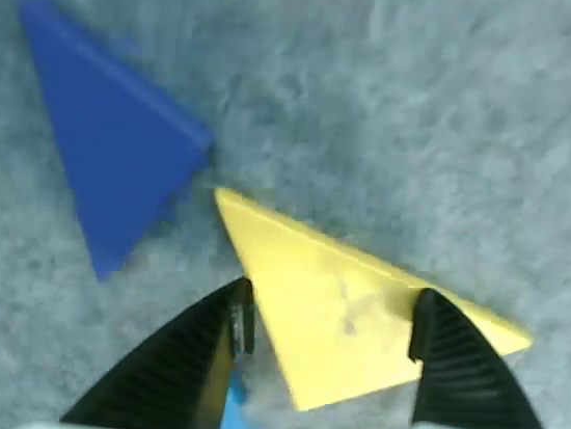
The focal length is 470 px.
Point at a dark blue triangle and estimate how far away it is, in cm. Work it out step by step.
Pixel: (110, 142)
Endpoints: (55, 137), (176, 100)
Span in pixels = √((176 - 55)² + (137 - 100)²) = 127 px
Real span ≈ 2.6 cm
Depth = focal length · real span / span in pixels = 470 · 2.6 / 127 = 9.6 cm
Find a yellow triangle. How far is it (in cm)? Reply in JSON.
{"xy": [348, 298], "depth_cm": 11.2}
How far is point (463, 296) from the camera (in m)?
0.120
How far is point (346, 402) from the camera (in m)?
0.137
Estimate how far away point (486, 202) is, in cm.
10.8
